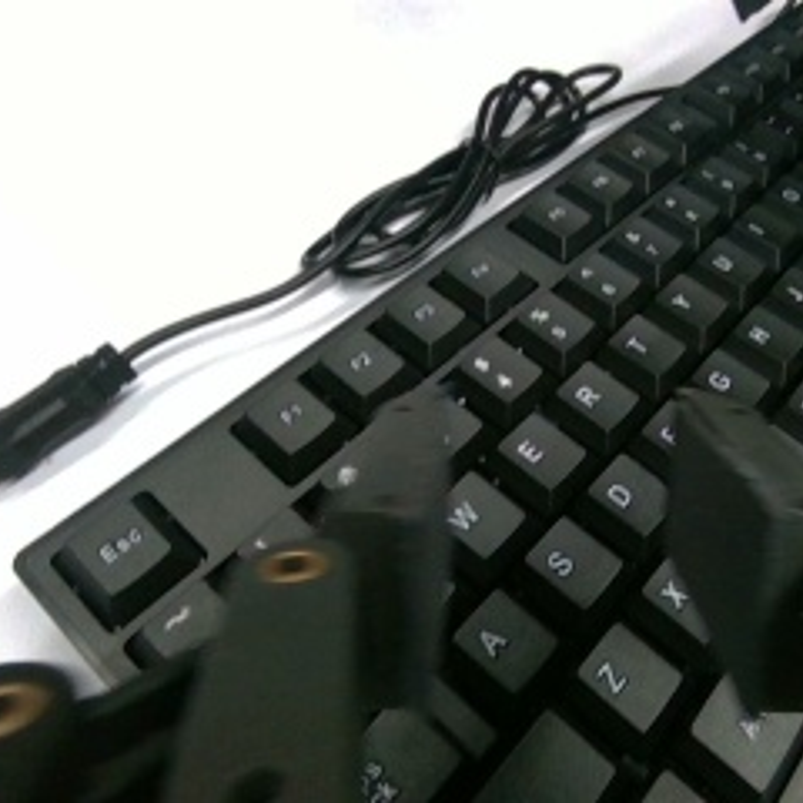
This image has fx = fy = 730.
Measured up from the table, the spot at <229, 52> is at 0.00 m.
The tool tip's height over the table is 0.05 m.
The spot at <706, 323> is 0.02 m above the table.
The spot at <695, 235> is 0.02 m above the table.
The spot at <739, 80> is 0.02 m above the table.
